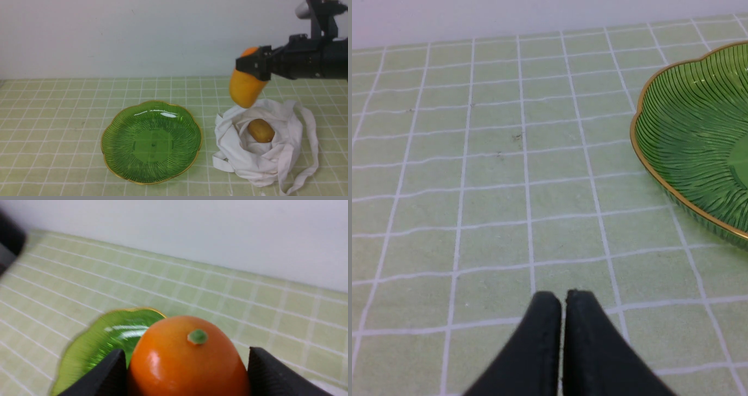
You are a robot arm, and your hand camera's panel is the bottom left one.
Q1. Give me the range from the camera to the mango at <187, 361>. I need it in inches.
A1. 3.6in.

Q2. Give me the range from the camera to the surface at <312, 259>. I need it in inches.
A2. 14.9in.

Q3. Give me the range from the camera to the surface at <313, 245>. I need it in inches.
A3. 13.9in.

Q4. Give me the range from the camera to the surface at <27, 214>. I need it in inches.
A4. 29.7in.

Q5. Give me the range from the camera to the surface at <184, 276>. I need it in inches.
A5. 20.9in.

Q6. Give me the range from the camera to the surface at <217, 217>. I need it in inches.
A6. 15.5in.

